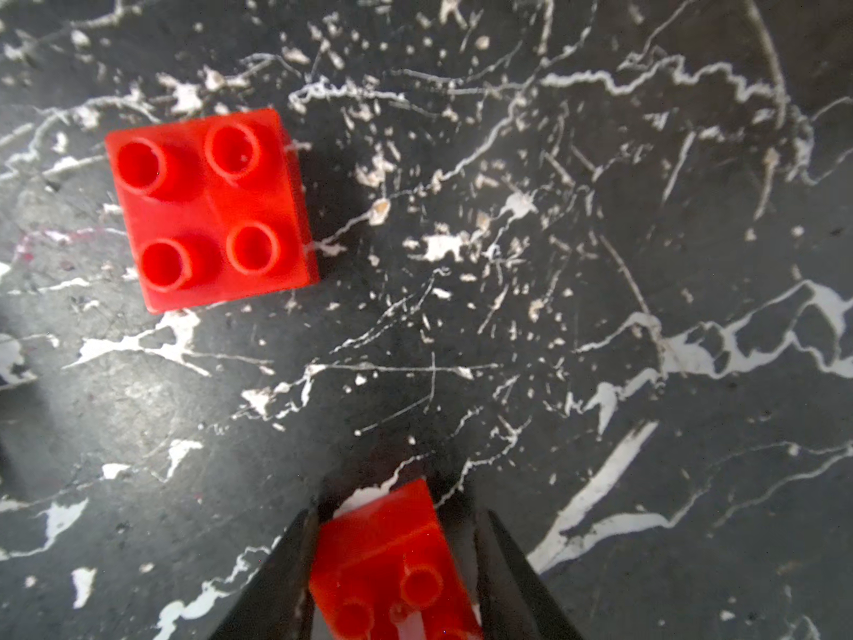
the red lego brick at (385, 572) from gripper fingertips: 0.015 metres
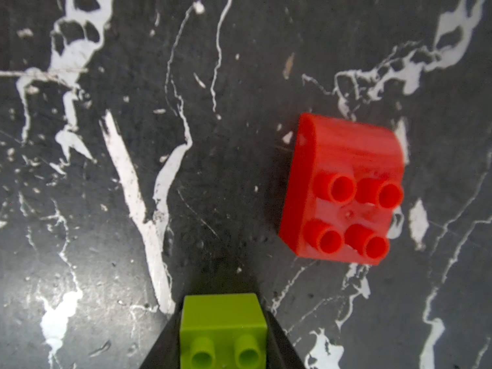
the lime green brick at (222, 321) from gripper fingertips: 0.019 metres
